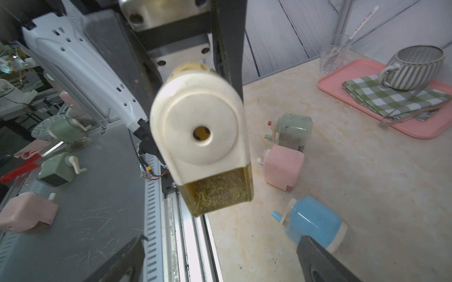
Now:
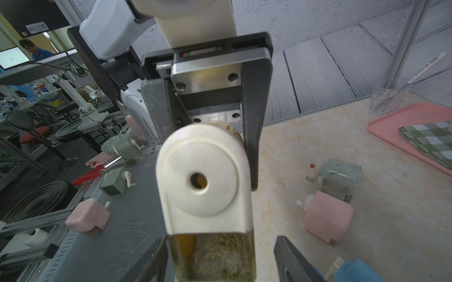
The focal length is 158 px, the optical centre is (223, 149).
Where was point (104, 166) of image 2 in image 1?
[40, 155]
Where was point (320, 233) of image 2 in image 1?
[278, 182]
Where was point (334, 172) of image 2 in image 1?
[288, 126]
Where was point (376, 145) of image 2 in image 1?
[324, 100]
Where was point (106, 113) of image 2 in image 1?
[34, 93]
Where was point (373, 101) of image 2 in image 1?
[322, 59]
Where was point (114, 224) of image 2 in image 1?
[65, 215]
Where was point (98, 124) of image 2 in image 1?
[24, 107]
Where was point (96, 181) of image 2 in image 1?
[33, 174]
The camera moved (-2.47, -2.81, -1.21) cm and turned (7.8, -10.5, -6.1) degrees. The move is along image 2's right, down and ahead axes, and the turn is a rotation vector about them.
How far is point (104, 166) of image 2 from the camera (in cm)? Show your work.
Match in image 1: (40, 155)
Lens distortion: small
With the camera's turn undone = (40, 155) rotated by (-7.8, 10.5, 6.1) degrees = (95, 159)
Shift in x = 95 − 104 = -9 px, too small to triangulate
Depth by eye ≈ 65.3 cm
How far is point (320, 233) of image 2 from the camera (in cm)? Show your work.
Match in image 1: (278, 182)
Lens distortion: small, but non-square pixels can throw off triangulation
Depth by eye ≈ 30.0 cm
